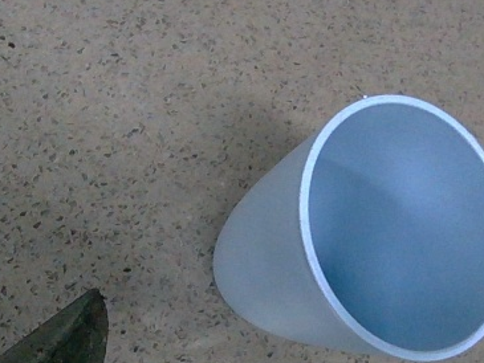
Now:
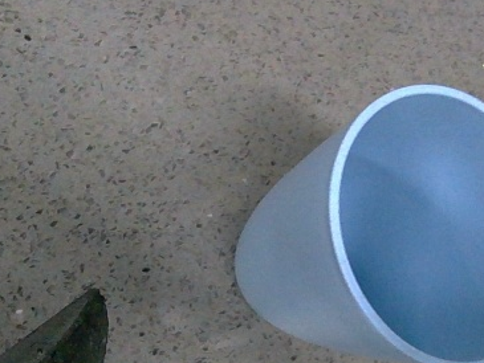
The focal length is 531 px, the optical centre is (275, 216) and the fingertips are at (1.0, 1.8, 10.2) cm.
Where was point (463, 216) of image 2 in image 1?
[427, 218]
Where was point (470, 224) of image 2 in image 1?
[434, 225]
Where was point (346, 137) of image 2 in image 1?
[315, 143]
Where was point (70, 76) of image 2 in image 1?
[54, 82]
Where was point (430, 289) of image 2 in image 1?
[397, 286]
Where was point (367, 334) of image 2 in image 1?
[336, 328]
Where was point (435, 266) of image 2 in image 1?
[402, 265]
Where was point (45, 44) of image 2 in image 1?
[29, 51]
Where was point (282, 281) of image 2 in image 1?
[257, 279]
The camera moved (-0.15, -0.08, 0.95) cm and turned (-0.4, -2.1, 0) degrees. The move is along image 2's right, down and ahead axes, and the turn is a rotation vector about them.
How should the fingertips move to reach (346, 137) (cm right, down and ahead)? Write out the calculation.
Match in image 1: (315, 143)
Lens distortion: small, but the point shifts too little to triangulate reliably
Estimated depth ≈ 12.7 cm
Right of the camera = (x - centre x) * depth / focal length = (346 - 275) * 12.7 / 531 = 1.7 cm
Down from the camera = (y - centre y) * depth / focal length = (137 - 216) * 12.7 / 531 = -1.9 cm
Offset = (right, down, depth) - fingertips = (1.7, -1.9, 12.7) - (1.0, 1.8, 10.2) = (0.7, -3.7, 2.5) cm
Is that point where the fingertips would close? no
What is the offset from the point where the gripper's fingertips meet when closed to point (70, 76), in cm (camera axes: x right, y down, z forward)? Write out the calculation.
Match in image 1: (54, 82)
Lens distortion: small
With the camera's turn undone = (54, 82) rotated by (0.4, 2.1, 0) degrees = (76, 80)
Parallax in x = 76 - 70 = 6 px, too small to triangulate
Estimated depth ≈ 21.0 cm
Right of the camera = (x - centre x) * depth / focal length = (70 - 275) * 21.0 / 531 = -8.1 cm
Down from the camera = (y - centre y) * depth / focal length = (76 - 216) * 21.0 / 531 = -5.5 cm
Offset = (right, down, depth) - fingertips = (-8.1, -5.5, 21.0) - (1.0, 1.8, 10.2) = (-9.1, -7.3, 10.8) cm
Is that point where the fingertips would close? no
